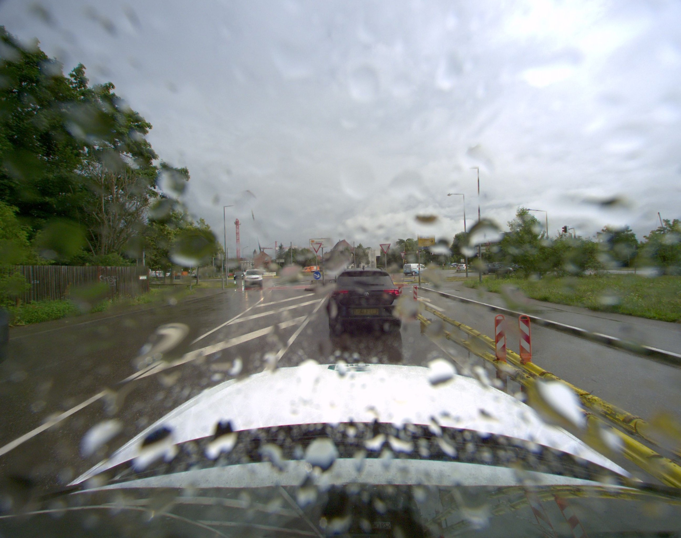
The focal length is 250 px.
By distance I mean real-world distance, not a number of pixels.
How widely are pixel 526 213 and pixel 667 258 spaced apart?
34.7ft

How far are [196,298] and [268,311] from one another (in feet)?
29.6

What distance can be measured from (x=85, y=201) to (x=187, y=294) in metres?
7.76

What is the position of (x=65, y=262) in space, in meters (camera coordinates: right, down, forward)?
(-12.48, -0.24, 11.36)

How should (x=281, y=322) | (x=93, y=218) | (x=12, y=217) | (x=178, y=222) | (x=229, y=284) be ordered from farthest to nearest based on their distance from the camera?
1. (x=229, y=284)
2. (x=178, y=222)
3. (x=93, y=218)
4. (x=12, y=217)
5. (x=281, y=322)

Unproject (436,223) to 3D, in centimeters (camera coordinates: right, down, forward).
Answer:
(788, -377, 2193)

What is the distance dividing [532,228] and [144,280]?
1105 inches

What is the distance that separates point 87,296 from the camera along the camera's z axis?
1150cm

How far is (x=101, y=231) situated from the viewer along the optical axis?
13714mm

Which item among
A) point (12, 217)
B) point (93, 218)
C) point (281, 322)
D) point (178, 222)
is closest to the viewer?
point (281, 322)

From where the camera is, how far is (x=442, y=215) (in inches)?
854

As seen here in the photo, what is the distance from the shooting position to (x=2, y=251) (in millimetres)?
9299

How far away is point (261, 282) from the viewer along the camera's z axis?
92.7 ft

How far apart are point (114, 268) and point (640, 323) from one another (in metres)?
19.9

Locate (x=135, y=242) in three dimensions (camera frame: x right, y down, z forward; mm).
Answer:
(-11774, -1396, 14323)

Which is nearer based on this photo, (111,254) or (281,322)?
(281,322)

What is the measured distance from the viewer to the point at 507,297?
1107cm

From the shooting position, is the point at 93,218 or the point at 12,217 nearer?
the point at 12,217

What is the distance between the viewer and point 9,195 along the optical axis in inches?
483

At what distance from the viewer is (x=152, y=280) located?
1567 centimetres

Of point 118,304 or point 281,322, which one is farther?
point 118,304

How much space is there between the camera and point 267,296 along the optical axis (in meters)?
15.9

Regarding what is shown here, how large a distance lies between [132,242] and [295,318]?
40.0 ft
